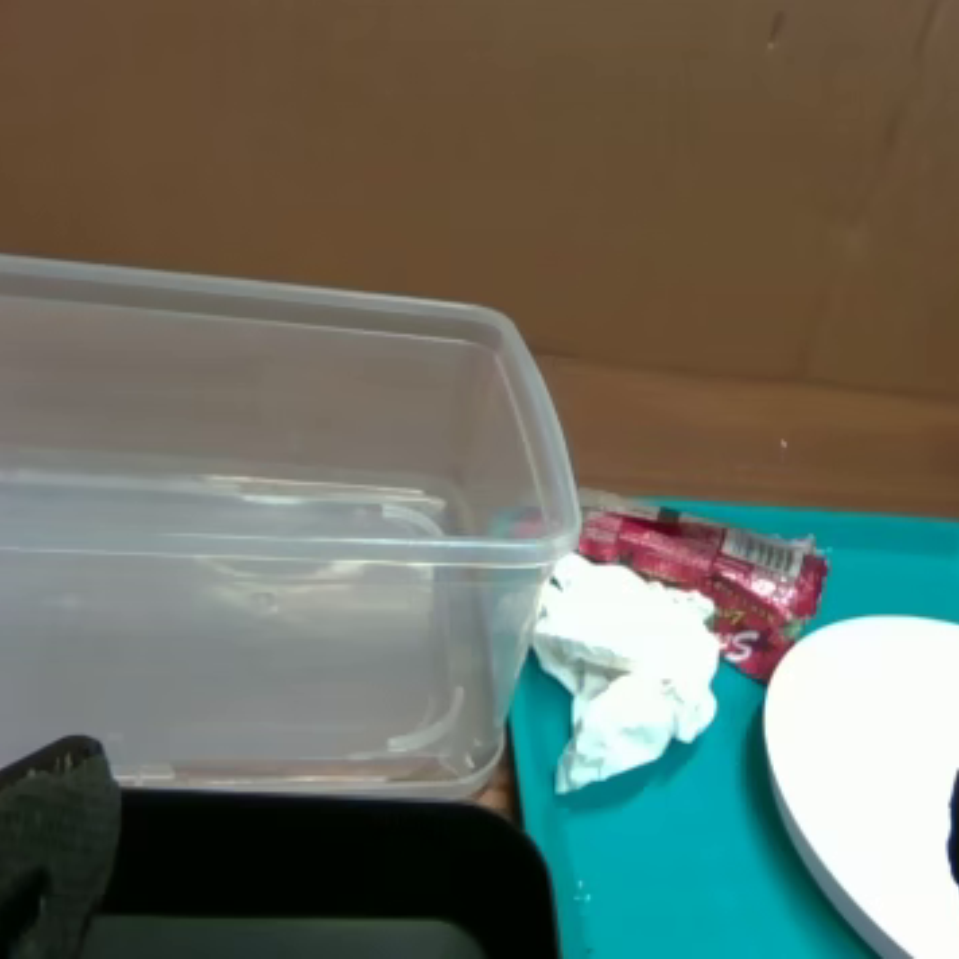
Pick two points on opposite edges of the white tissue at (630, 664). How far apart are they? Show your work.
Actual size ≈ 6.1 cm
Edge pixels: (555, 676), (717, 651)
Apparent size = √((717 - 555)² + (676 - 651)²) = 164 px
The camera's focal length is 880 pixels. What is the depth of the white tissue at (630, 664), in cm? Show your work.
Distance = focal length · actual size / apparent size = 880 · 6.1 / 164 = 32.7 cm
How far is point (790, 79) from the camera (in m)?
0.546
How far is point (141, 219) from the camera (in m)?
0.547
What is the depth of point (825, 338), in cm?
65.0
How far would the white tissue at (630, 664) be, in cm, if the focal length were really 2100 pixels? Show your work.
Distance = focal length · actual size / apparent size = 2100 · 6.1 / 164 = 78.1 cm
